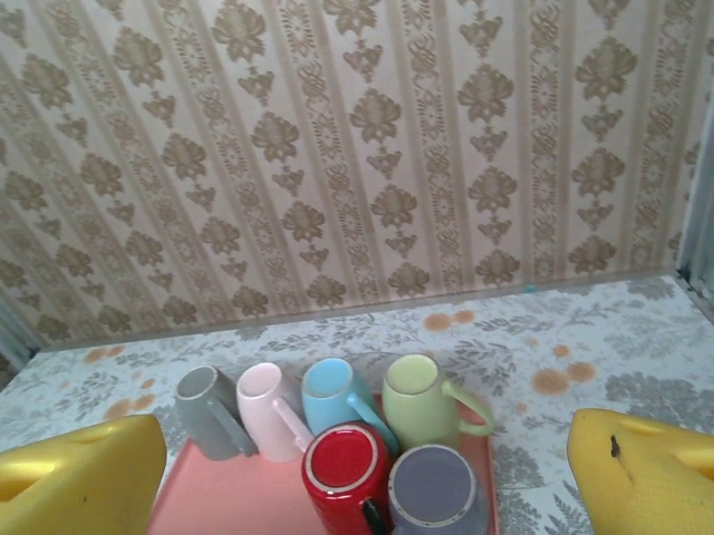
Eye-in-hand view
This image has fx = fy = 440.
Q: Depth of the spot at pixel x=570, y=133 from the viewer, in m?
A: around 0.565m
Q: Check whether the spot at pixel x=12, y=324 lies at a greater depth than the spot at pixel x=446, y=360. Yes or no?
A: yes
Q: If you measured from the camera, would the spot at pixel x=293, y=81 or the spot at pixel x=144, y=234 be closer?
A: the spot at pixel x=293, y=81
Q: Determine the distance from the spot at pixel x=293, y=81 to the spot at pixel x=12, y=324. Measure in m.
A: around 0.740m
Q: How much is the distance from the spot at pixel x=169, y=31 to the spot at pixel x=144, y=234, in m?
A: around 0.318m
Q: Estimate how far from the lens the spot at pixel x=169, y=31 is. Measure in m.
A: around 0.532m
